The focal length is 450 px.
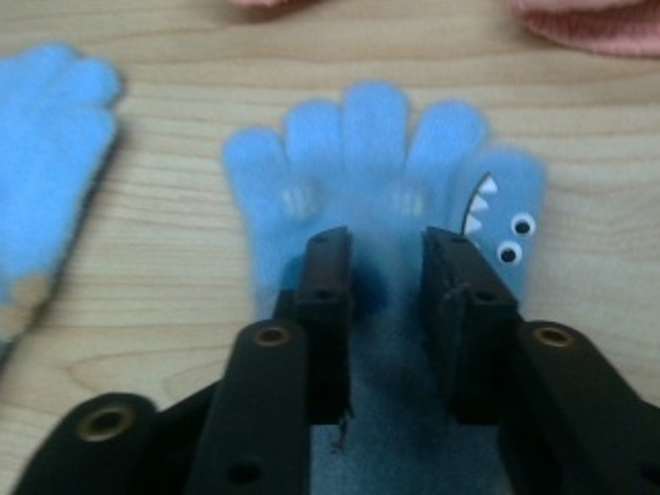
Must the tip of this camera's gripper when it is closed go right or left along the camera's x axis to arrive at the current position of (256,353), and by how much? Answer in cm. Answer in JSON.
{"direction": "left", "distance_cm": 2.3}

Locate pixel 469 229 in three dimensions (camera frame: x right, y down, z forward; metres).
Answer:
(0.031, -0.004, 0.100)

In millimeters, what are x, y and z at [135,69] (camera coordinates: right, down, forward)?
(-72, -66, 167)

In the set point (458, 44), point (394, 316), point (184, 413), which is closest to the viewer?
point (184, 413)

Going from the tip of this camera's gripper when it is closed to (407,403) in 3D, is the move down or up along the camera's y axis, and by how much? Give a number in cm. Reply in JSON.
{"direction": "down", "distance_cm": 2.3}

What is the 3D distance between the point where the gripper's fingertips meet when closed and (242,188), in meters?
0.045

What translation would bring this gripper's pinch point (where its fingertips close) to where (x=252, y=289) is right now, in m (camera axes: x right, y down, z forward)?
(-0.032, 0.002, 0.005)

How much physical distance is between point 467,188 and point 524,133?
0.134 feet

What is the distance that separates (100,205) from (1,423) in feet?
0.222

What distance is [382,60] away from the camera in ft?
0.488

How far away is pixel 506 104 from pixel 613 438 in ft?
0.358

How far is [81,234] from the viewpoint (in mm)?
143

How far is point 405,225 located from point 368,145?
0.028 m

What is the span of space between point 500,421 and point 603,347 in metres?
0.048

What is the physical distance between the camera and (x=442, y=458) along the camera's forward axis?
84 millimetres

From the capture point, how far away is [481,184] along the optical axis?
0.341 ft

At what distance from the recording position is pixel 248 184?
4.75 inches

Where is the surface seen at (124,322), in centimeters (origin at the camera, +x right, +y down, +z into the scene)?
(-5.8, 2.1, 12.9)

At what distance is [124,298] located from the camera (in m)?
0.132

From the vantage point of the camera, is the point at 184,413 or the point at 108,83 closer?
the point at 184,413

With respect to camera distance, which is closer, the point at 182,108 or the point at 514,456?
the point at 514,456

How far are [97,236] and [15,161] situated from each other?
0.123 ft

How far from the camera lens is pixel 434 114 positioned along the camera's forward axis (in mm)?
129

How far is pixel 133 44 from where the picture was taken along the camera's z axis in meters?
0.173

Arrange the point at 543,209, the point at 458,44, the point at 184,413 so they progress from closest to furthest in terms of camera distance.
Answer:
1. the point at 184,413
2. the point at 543,209
3. the point at 458,44

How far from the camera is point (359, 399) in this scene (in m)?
0.090

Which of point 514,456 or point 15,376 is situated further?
point 15,376
